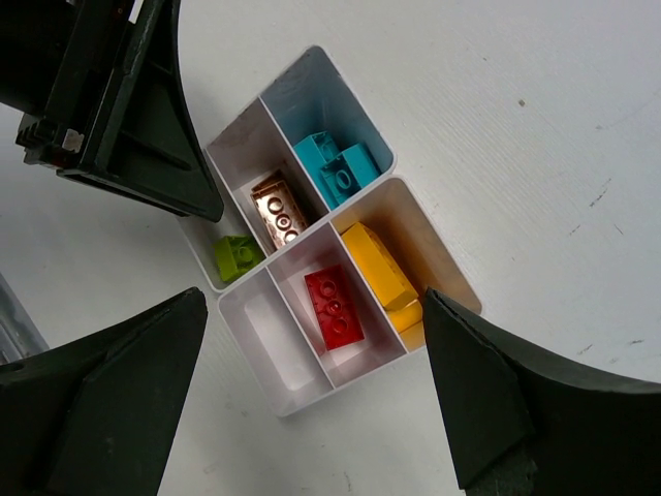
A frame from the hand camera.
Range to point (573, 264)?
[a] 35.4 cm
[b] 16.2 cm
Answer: a
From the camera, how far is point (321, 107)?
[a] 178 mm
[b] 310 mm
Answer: b
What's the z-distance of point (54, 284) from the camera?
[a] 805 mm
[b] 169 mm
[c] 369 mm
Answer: c
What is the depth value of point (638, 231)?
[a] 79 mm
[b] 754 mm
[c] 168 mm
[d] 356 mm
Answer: d
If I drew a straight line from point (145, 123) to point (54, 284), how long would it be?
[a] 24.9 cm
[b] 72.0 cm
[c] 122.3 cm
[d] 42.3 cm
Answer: a
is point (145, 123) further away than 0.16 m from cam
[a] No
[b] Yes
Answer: b
